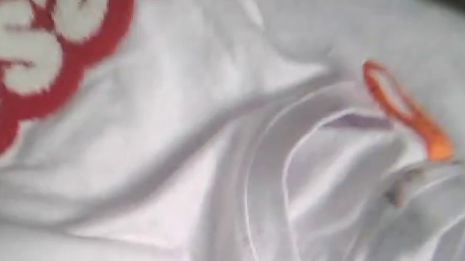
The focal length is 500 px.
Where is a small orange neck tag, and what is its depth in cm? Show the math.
Location: (403, 108)
Edge pixels: (362, 65), (449, 159)
Span in the image = √((449 - 362)² + (159 - 65)²) = 128 px
Physical span ≈ 6.1 cm
Distance = focal length × physical span / span in the image = 500 × 6.1 / 128 = 23.8 cm
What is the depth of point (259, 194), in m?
0.23
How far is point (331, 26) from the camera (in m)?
0.25
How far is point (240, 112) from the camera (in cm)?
24.2
